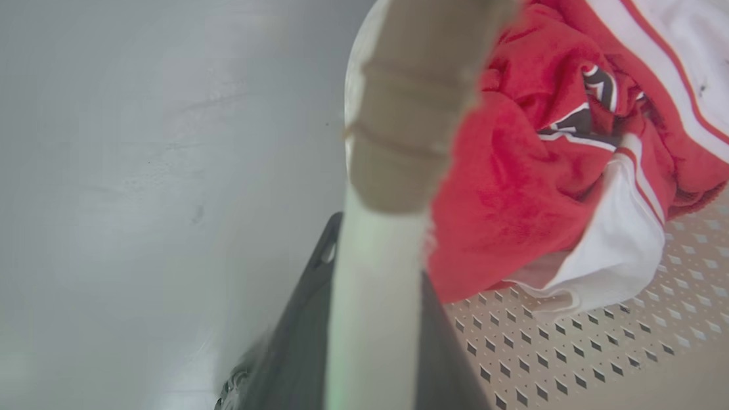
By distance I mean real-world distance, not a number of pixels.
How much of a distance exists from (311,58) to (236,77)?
2.54 inches

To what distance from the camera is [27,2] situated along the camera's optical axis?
0.225 m

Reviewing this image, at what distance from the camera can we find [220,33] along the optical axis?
9.80 inches

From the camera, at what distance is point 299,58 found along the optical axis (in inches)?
10.26

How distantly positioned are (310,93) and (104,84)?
0.168m

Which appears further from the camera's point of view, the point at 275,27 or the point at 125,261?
the point at 125,261

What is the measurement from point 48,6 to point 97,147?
0.365 ft

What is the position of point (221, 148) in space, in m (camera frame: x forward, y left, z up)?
(0.289, 0.128, 0.050)

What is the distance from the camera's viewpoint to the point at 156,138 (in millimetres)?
281

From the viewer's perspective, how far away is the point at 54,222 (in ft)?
0.975

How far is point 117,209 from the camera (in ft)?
1.003

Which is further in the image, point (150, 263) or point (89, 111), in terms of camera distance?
point (150, 263)

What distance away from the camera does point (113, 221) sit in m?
0.310

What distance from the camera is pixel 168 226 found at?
12.60 inches

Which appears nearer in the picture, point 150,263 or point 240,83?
point 240,83

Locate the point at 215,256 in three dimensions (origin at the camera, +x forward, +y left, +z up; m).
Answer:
(0.339, 0.155, -0.054)

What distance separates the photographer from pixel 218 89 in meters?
0.268

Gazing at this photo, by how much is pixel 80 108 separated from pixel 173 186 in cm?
9.5

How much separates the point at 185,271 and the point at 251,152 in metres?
0.154

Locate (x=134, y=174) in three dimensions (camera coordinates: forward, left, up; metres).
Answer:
(0.294, 0.210, 0.028)

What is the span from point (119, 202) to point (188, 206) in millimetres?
63
